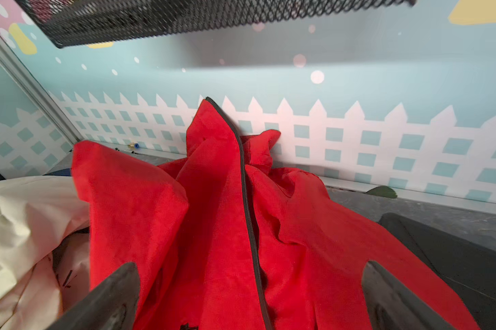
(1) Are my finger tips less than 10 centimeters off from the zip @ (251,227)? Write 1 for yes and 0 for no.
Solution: 0
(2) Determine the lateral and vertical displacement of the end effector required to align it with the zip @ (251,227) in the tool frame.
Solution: left by 0.2 centimeters, down by 15.3 centimeters
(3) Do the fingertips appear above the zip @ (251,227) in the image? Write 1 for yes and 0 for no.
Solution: 0
